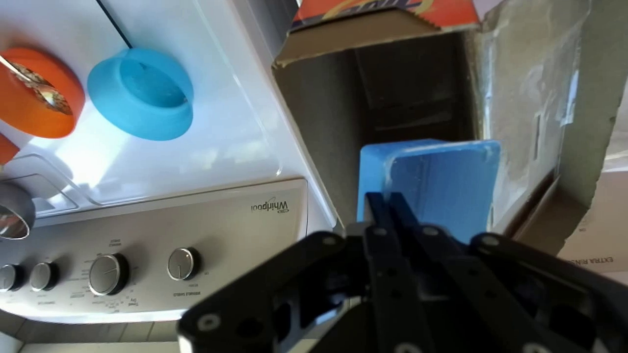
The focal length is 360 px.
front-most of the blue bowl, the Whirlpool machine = the blue bowl
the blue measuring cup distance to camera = 18.4 centimetres
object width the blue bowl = 12.3 centimetres
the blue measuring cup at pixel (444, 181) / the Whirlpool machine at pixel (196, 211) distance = 49.7 centimetres
